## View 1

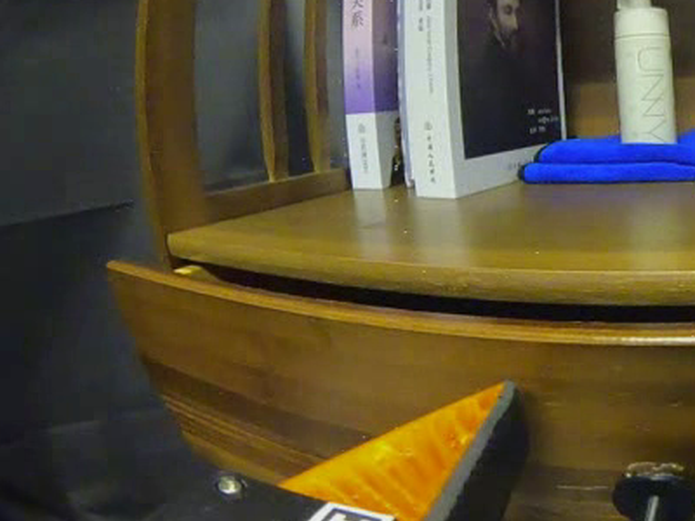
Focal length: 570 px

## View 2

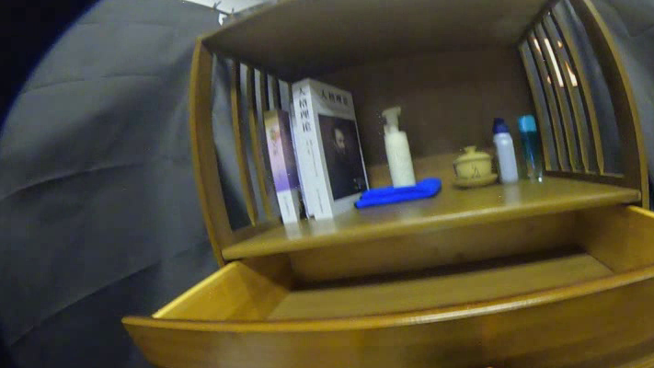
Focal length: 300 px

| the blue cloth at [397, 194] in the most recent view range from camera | 498 mm |
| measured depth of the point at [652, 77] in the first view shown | 342 mm |
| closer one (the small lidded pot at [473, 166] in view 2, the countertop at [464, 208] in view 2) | the countertop |
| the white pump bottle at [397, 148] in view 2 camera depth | 543 mm |
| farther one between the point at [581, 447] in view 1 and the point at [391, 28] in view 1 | the point at [391, 28] in view 1 |
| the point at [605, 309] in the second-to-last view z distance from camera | 173 mm |
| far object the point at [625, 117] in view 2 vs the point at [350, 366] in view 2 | the point at [625, 117] in view 2 |
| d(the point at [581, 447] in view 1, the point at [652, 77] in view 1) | 326 mm |
